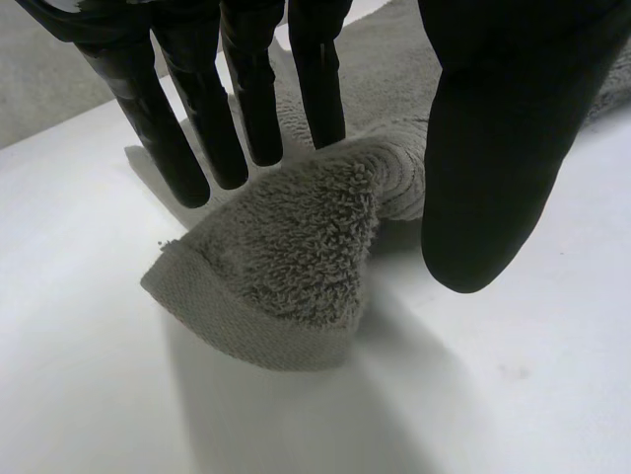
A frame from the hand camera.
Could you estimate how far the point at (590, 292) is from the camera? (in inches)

Around 7.2 inches.

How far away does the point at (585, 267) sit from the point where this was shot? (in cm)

19.3 centimetres or so.

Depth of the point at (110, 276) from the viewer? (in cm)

I'd estimate 25.0 centimetres.

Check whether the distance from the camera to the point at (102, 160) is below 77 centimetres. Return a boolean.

true

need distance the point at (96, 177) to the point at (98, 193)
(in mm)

41 millimetres or so.

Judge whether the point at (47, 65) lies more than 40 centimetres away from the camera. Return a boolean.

true

